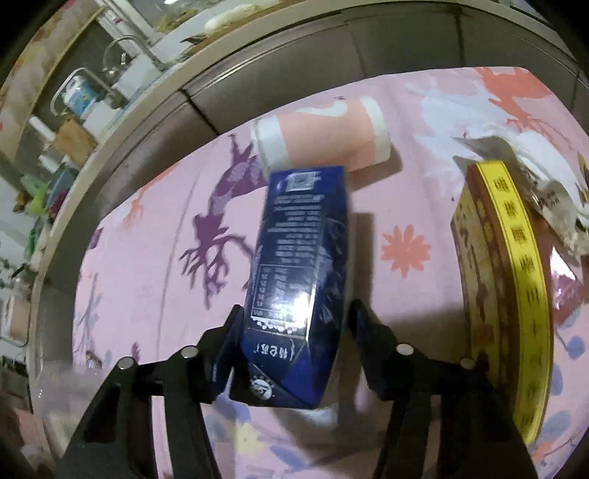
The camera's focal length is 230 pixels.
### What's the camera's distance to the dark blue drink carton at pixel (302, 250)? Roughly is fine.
About 4 inches from the camera.

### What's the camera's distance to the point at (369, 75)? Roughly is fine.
About 16 inches from the camera.

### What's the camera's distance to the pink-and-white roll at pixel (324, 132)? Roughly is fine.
About 4 inches from the camera.

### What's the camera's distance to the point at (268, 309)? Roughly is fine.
About 4 inches from the camera.

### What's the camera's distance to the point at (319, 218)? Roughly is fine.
About 4 inches from the camera.

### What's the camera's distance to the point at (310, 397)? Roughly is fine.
About 3 inches from the camera.

